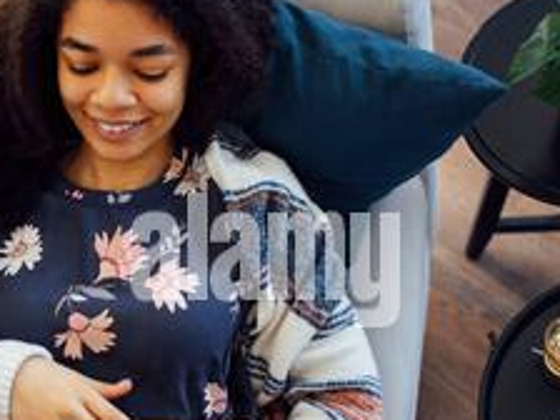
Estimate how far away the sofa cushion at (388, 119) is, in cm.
122.6
